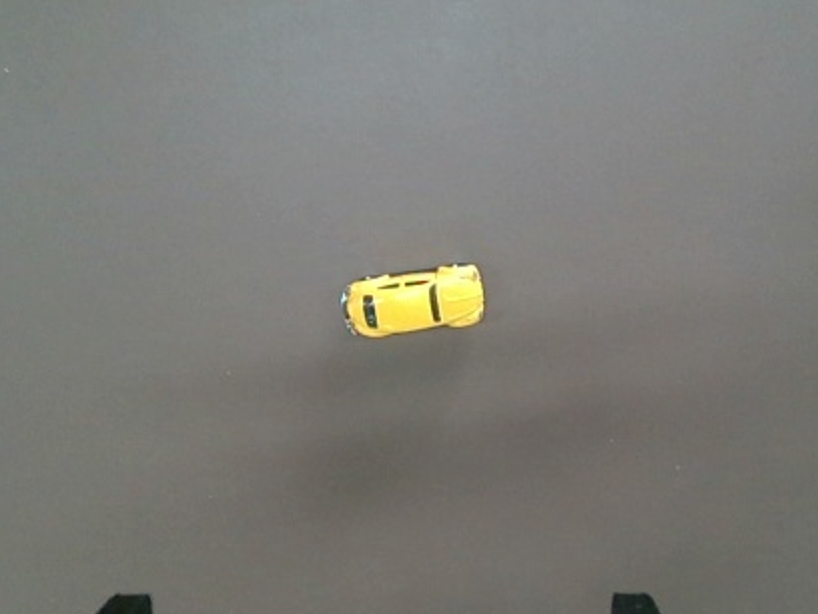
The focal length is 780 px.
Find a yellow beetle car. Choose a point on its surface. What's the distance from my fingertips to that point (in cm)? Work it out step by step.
Where the fingertips would meet: pixel (384, 605), depth ≈ 16.4 cm
Yellow beetle car: pixel (389, 303), depth ≈ 58.9 cm
Ahead = object depth - fingertip depth = 58.9 - 16.4 = 42.5 cm
Right of the fingertips ≈ -2.2 cm
Down from the fingertips ≈ -6.8 cm
Straight-line distance = √(ahead² + right² + down²) = √(42.5² + (-2.2)² + (-6.8)²) = 43.1 cm
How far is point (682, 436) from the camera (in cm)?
64.2
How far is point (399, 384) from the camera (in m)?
0.63
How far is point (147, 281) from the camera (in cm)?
61.8
